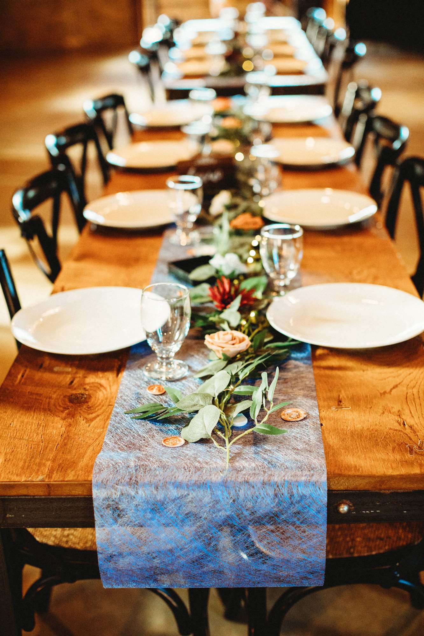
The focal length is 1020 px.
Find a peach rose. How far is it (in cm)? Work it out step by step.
Pixel: (227, 342)
Edges: (204, 342), (251, 343)
Size in pixels = √((251 − 204)² + (343 − 342)²) = 47 px
Real size ≈ 8.7 cm
Distance = focal length × real size / size in pixels = 1020 × 8.7 / 47 = 188.8 cm
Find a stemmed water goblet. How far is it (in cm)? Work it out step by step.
Pixel: (166, 327)
Edges: (165, 283), (166, 378)
Size in pixels = √((166 − 165)² + (378 − 283)²) = 95 px
Real size ≈ 17.8 cm
Distance = focal length × real size / size in pixels = 1020 × 17.8 / 95 = 191.1 cm
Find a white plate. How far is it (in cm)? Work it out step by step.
Pixel: (81, 321)
Edges: (11, 328), (139, 314)
Size in pixels = √((139 − 11)² + (328 − 314)²) = 129 px
Real size ≈ 26.6 cm
Distance = focal length × real size / size in pixels = 1020 × 26.6 / 129 = 210.3 cm
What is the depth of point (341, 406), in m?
1.85
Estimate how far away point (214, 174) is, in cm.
284.6
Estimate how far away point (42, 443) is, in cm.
177.7
